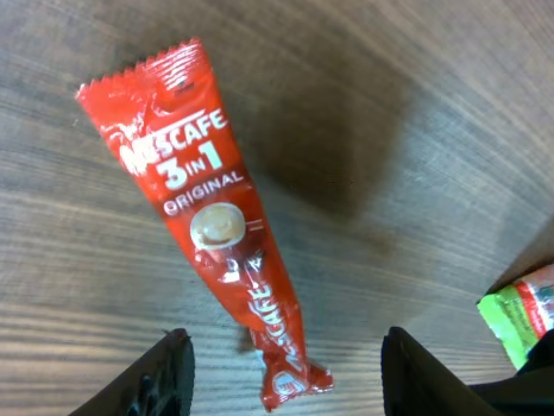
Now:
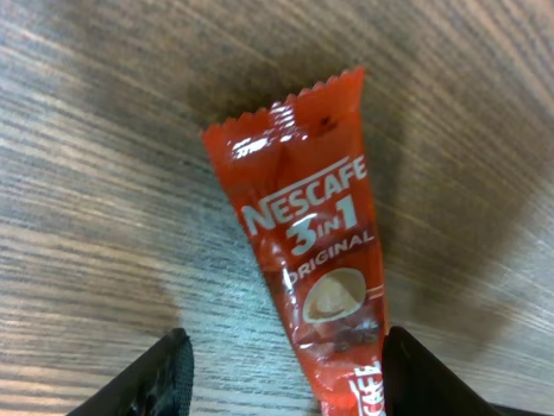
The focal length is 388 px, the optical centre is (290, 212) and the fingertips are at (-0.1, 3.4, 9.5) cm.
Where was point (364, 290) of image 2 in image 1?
[244, 223]
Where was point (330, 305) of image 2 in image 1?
[217, 234]
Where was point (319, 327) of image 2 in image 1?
[212, 253]
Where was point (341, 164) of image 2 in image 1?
[198, 116]
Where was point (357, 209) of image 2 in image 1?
[220, 153]
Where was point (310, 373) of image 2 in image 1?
[220, 295]
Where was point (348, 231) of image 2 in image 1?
[217, 171]
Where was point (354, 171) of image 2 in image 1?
[212, 122]
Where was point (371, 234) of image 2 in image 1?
[240, 175]
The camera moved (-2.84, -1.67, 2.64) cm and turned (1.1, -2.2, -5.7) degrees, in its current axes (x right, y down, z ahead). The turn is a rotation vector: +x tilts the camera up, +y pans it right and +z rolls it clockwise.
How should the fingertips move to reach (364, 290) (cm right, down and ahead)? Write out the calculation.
In image 1: (244, 223)
Lens distortion: small
Corrected for the turn = (244, 223) rotated by (-1.1, 2.2, 5.7) degrees = (258, 227)
Parallax in x = 258 - 364 = -106 px
Pixels from centre = 258 - 290 = -32 px
Depth = (focal length * move right - pixels from centre * move ahead) / parallax = (388 * (-2.84) - (-32) * 2.64) / (-106) = (-1101.92 - (-84.48)) / (-106) = -1017.44 / (-106) = 9.6 cm
Right of the camera = (x - centre x) * depth / focal length = (364 - 290) * 9.6 / 388 = 1.8 cm
Down from the camera = (y - centre y) * depth / focal length = (290 - 212) * 9.6 / 388 = 1.9 cm
Offset = (right, down, depth) - fingertips = (1.8, 1.9, 9.6) - (-0.1, 3.4, 9.5) = (1.9, -1.5, 0.1) cm
Between the fingers? maybe
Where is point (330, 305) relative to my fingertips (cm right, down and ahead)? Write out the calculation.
In image 1: (217, 234)
Lens distortion: small
Corrected for the turn = (217, 234) rotated by (-1.1, 2.2, 5.7) degrees = (230, 235)
Parallax in x = 230 - 330 = -100 px
Pixels from centre = 230 - 290 = -60 px
Depth = (focal length * move right - pixels from centre * move ahead) / parallax = (388 * (-2.84) - (-60) * 2.64) / (-100) = (-1101.92 - (-158.4)) / (-100) = -943.52 / (-100) = 9.4 cm
Right of the camera = (x - centre x) * depth / focal length = (330 - 290) * 9.4 / 388 = 1.0 cm
Down from the camera = (y - centre y) * depth / focal length = (305 - 212) * 9.4 / 388 = 2.3 cm
Offset = (right, down, depth) - fingertips = (1.0, 2.3, 9.4) - (-0.1, 3.4, 9.5) = (1.1, -1.1, -0.1) cm
Between the fingers? maybe
